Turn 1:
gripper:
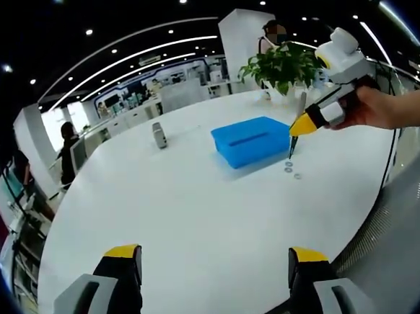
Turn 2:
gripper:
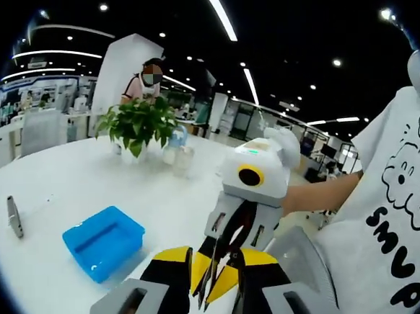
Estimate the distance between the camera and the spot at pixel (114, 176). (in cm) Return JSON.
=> {"estimate_cm": 52.4}
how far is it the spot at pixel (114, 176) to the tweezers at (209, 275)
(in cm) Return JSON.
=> {"estimate_cm": 56.1}
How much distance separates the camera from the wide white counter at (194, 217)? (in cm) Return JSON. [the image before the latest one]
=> {"estimate_cm": 22.9}
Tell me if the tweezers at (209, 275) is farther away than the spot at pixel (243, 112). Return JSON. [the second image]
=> {"estimate": false}
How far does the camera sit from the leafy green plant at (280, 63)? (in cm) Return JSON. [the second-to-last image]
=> {"estimate_cm": 51.6}
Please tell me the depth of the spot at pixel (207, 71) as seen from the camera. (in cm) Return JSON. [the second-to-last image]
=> {"estimate_cm": 477.6}
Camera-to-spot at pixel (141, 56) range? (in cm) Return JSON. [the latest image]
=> {"estimate_cm": 251.7}
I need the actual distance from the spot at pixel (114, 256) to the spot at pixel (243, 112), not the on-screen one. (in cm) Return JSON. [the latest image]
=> {"estimate_cm": 578.8}
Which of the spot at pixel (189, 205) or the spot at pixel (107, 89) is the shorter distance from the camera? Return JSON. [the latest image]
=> {"estimate": "spot at pixel (189, 205)"}
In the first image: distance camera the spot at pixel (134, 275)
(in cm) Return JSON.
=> {"estimate_cm": 6.0}
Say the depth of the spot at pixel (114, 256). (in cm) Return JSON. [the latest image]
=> {"estimate_cm": 19.3}
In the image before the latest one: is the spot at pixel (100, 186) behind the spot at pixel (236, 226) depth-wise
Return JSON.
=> {"estimate": true}
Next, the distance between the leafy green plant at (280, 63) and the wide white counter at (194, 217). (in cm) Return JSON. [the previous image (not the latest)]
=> {"estimate_cm": 67.2}
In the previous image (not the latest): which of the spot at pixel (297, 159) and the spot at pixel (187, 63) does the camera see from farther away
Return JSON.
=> {"estimate": "spot at pixel (187, 63)"}
